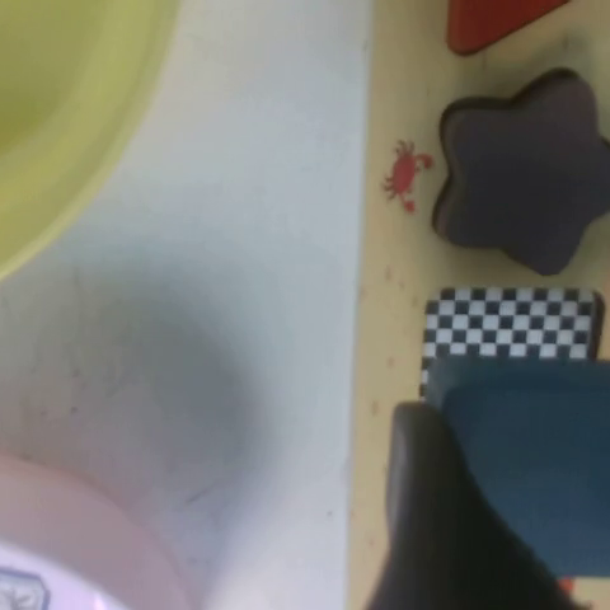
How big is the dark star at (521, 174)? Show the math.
Physical size: about 3.6 cm
Edges: (479, 96), (568, 262)
Size in pixels = sqrt((568 - 479)^2 + (262 - 96)^2) = 188 px
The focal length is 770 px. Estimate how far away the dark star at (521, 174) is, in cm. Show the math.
Depth = focal length * physical size / size in pixels = 770 * 3.6 / 188 = 14.7 cm
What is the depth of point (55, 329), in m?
0.16
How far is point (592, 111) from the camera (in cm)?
13.8
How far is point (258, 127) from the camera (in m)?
0.15
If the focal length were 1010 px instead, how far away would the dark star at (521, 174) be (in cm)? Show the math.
Depth = focal length * physical size / size in pixels = 1010 * 3.6 / 188 = 19.3 cm
